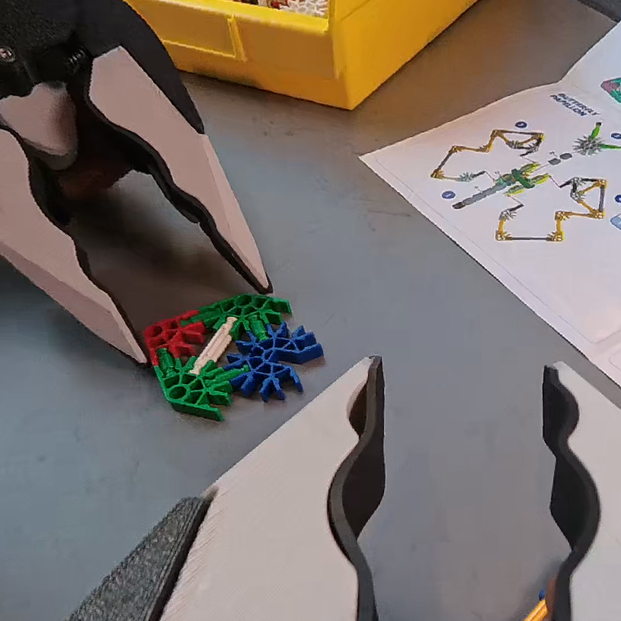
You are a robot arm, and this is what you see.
Q1. How far off is the spot at pixel (474, 522) from whoever took this picture, in centimetres?
A1. ~18.9 cm

Q2. Give me the range from the camera to the spot at pixel (416, 611). Report lengths in centimetres.
A2. ~17.1 cm

Q3. Which of these two is further from the camera: the spot at pixel (470, 412), the spot at pixel (593, 435)?
A3. the spot at pixel (470, 412)

Q4. Can you tell how far the spot at pixel (276, 270) is from the camera, in centimetres?
A4. ~30.6 cm

Q5. I'm wondering how far the spot at pixel (276, 270) is from the spot at pixel (593, 435). Report lengths in centimetres.
A5. ~22.1 cm

Q6. Need depth of the spot at pixel (271, 85) from the camera. Report lengths in centimetres.
A6. ~42.7 cm

